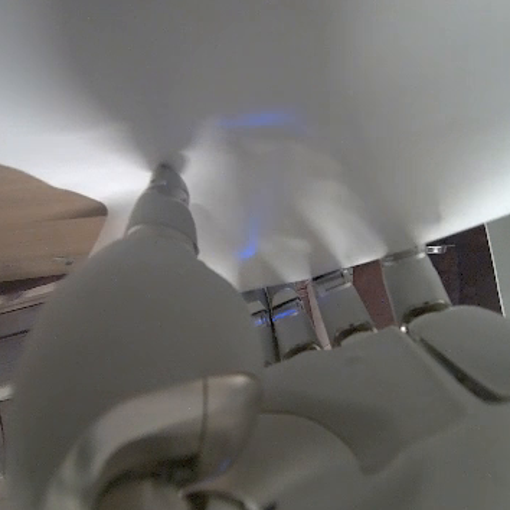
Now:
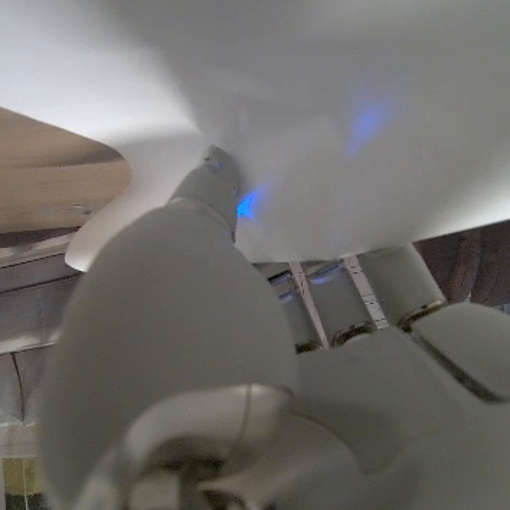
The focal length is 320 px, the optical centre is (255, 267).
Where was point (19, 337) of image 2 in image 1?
[4, 386]
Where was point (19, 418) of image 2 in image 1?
[0, 471]
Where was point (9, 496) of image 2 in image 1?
out of view
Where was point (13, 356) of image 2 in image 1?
out of view
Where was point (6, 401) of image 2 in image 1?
out of view
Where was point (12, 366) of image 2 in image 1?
out of view
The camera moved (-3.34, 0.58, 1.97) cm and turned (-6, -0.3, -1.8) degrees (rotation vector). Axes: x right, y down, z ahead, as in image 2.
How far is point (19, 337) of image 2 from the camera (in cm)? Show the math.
Match in image 1: (4, 386)
Lens distortion: small, but non-square pixels can throw off triangulation
Depth by eye: about 69.9 cm
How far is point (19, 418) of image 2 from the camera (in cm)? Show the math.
Match in image 1: (0, 471)
Lens distortion: small, but non-square pixels can throw off triangulation
Depth by eye: about 71.0 cm
